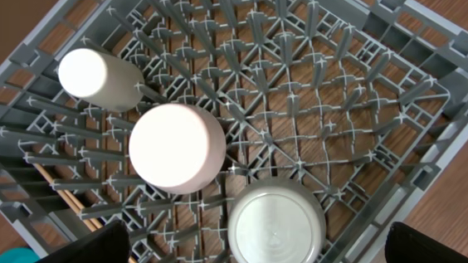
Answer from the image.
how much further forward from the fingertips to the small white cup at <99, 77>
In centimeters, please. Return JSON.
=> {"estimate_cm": 23.4}
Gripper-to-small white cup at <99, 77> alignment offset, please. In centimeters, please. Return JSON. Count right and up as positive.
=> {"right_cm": -18.2, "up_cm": 0.6}
